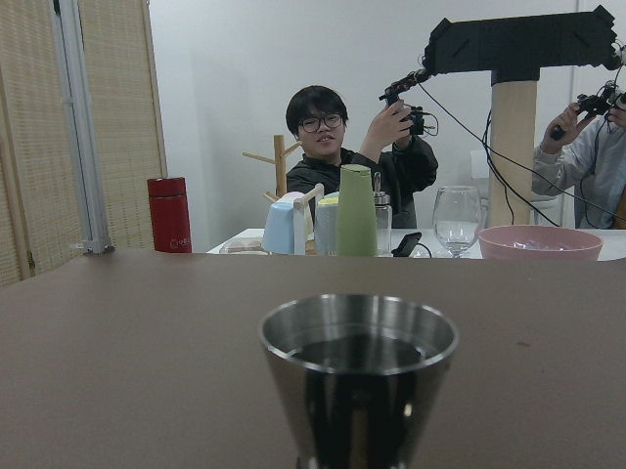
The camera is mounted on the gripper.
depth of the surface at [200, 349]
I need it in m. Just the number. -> 0.414
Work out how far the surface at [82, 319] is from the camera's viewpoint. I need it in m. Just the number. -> 0.495
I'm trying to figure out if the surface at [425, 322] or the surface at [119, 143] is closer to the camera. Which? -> surface at [425, 322]
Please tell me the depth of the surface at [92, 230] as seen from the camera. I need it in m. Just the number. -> 0.745
